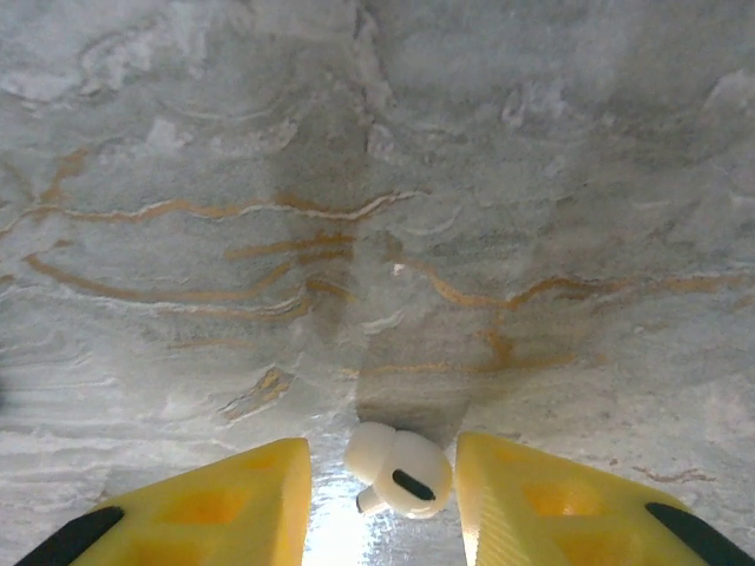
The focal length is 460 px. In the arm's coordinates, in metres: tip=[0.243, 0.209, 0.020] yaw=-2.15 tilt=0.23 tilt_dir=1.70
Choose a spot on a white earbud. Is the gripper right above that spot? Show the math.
White earbud: pixel (400, 475)
Spot straight below the gripper: (384, 457)
Error right in the image: about 0.004 m
Error up in the image: about 0.000 m
Image right, in the arm's axes = (cos(yaw), sin(yaw)) = (cos(-2.15), sin(-2.15)) = (-0.547, -0.837)
Image up, in the arm's axes = (-sin(yaw), cos(yaw)) = (0.837, -0.547)
Move = error right * image right + error up * image up = 0.004 * (-0.547, -0.837) + 0.000 * (0.837, -0.547) = (-0.002, -0.003) m
Goal = tip + move = (0.243, 0.209) + (-0.002, -0.003) = (0.241, 0.206) m
Length of the move = sqrt((-0.002)^2 + (-0.003)^2) = 0.004 m
Lined up (within 0.02 m)? 0.004 < 0.02, so yes
